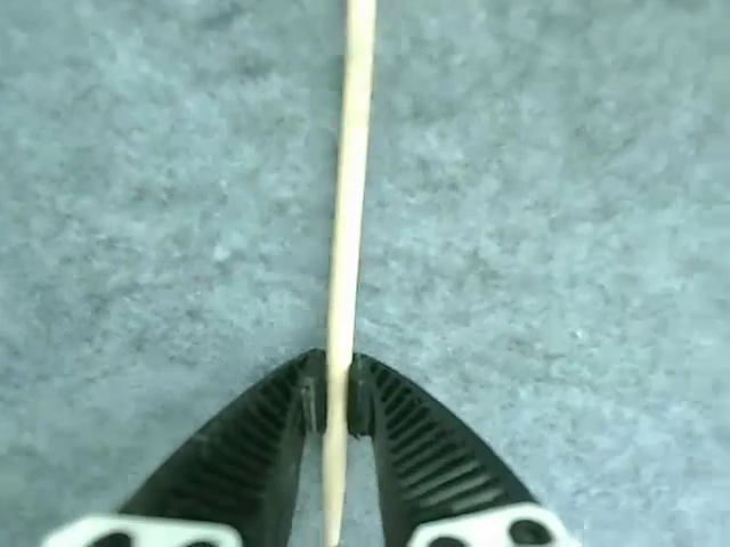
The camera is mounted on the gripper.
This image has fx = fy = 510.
Question: Depth reading at the single chopstick near (x=351, y=184)? Measure in cm. Digits only.
Answer: 11

Question: From the camera's point of view, is the surface at (x=663, y=471) or the surface at (x=186, y=517) farther away?
Answer: surface at (x=663, y=471)

Question: Who's farther from the camera here, the surface at (x=24, y=280) or the surface at (x=208, y=514)?
Answer: surface at (x=24, y=280)

Question: What distance separates the single chopstick near (x=351, y=184) from the surface at (x=430, y=408)? Measure in cm. Digits only.
Answer: 5

Question: The surface at (x=687, y=437) vs the surface at (x=430, y=408): how much deeper into the scene is the first? Measure in cm. Digits only.
Answer: 4

